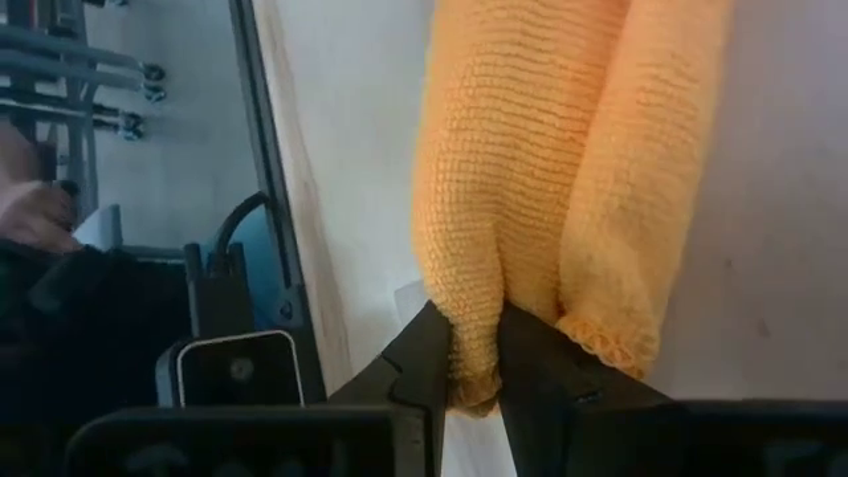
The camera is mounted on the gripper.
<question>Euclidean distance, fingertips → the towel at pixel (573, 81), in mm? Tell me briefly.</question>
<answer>The fingertips are 59 millimeters from the towel.</answer>
